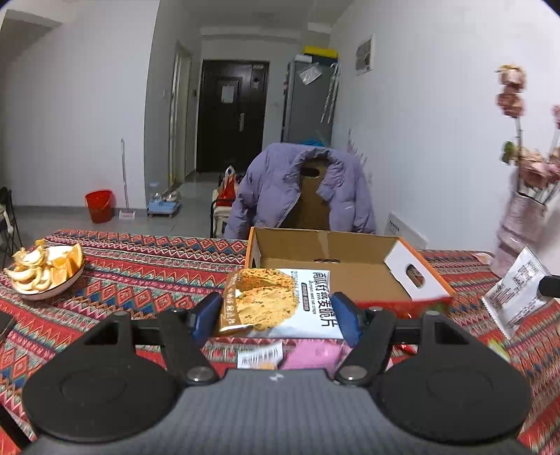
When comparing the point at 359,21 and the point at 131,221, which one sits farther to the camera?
the point at 131,221

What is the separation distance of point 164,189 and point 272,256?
2.96 meters

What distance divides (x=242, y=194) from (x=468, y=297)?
1042 millimetres

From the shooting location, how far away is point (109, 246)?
50.7 centimetres

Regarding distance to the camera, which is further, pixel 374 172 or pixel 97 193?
pixel 97 193

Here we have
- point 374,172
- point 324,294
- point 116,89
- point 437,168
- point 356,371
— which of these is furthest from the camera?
point 116,89

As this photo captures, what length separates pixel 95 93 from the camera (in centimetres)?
194.7

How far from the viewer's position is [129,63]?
188.6cm

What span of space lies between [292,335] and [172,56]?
351.1cm

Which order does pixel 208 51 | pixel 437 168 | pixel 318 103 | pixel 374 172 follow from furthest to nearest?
pixel 208 51 → pixel 318 103 → pixel 374 172 → pixel 437 168

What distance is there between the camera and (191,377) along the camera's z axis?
57mm

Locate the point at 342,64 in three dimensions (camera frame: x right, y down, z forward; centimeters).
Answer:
(70.0, -184.4, 238.0)

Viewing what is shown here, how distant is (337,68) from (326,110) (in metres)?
0.54

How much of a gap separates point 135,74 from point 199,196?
1.80m

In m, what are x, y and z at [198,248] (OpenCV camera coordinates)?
(-0.171, 0.033, 0.548)

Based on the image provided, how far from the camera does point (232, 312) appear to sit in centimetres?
12.8

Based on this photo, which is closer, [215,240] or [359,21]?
[215,240]

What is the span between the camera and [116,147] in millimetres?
2239

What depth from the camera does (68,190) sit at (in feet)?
7.64

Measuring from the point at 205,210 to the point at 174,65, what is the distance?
1.96m

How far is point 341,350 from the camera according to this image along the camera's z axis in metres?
0.28

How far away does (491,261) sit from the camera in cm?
57.3

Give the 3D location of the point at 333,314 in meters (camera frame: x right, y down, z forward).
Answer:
(0.029, 0.043, 0.132)
